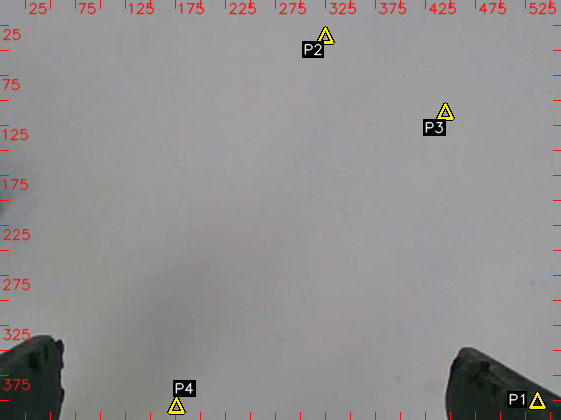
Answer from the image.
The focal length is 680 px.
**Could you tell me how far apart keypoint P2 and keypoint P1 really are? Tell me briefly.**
Going straight from keypoint P2 to keypoint P1 covers 323 millimetres.

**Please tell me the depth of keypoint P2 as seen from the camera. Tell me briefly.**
Looking through the camera, keypoint P2 is about 401 millimetres away.

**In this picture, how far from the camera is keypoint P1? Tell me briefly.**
The distance between the lens and keypoint P1 is 105 millimetres.

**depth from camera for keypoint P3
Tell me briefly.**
Keypoint P3 has a depth from the camera of 411 millimetres.

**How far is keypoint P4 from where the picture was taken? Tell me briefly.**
Keypoint P4 is at a depth of 319 millimetres.

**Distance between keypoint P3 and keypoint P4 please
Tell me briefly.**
Keypoint P4 lies at a distance from keypoint P3 of about 230 millimetres.

